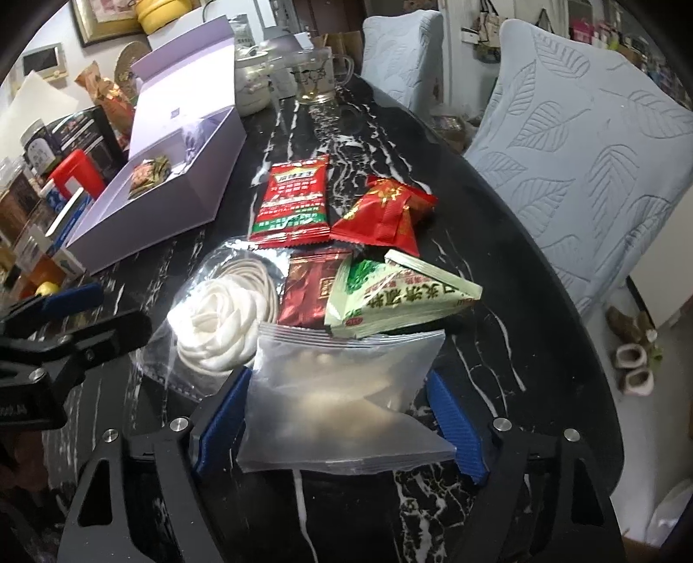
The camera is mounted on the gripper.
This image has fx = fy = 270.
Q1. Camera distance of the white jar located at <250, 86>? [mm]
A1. 362 millimetres from the camera.

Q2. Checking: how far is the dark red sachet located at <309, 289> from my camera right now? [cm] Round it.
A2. 15 centimetres or so.

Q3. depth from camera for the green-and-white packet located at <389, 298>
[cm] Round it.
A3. Looks like 12 centimetres.

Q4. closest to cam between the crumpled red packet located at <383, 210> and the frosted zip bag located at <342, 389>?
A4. The frosted zip bag is closest.

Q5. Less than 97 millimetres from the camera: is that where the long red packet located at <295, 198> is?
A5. Nope

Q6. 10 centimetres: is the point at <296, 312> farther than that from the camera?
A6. Yep

